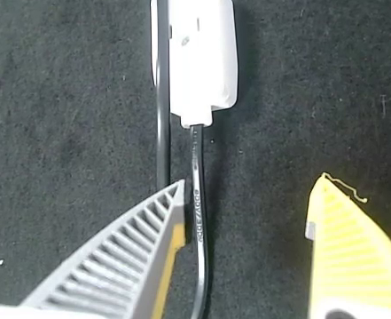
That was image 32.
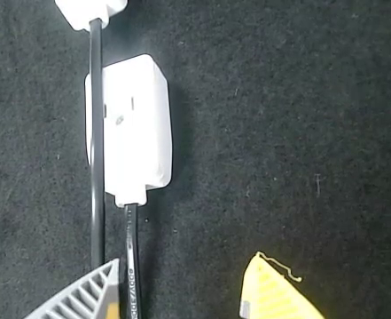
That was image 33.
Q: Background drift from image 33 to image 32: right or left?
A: Right.
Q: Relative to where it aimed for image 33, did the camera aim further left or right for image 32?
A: Left.
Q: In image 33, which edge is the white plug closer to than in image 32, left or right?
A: Left.
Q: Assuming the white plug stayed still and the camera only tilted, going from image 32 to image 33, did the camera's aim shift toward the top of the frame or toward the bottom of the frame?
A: Toward the top of the frame.
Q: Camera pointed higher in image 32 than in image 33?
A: No.
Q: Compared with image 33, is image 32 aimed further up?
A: No.
